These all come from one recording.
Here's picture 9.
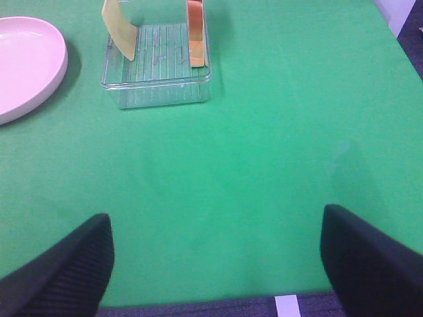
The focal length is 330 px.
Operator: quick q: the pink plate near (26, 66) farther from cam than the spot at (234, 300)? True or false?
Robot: true
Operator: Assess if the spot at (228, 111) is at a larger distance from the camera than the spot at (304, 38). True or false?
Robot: false
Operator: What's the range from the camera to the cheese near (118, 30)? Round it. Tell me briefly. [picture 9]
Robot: That's 18 in.
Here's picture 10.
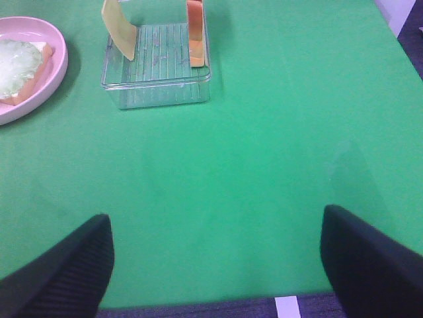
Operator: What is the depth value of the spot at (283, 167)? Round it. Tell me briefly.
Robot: It's 15 in away.
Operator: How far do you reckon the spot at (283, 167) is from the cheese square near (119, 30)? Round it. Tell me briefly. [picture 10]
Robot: It comes to 12 in.
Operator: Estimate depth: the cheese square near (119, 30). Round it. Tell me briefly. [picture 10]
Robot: Roughly 19 in from the viewpoint.
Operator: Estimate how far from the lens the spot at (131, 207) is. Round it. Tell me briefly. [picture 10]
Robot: Around 14 in.
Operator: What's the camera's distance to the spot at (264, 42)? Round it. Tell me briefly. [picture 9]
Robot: Depth: 20 in.
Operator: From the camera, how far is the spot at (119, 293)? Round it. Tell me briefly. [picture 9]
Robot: Somewhere near 12 in.
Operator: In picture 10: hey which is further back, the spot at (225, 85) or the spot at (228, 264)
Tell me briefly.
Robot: The spot at (225, 85) lies farther out.
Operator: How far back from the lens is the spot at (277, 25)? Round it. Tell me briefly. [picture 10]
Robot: I'd estimate 20 in.
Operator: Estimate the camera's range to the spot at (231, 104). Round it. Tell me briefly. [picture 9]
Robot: 17 in from the camera.
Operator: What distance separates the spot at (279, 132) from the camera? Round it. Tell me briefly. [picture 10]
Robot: The depth is 16 in.
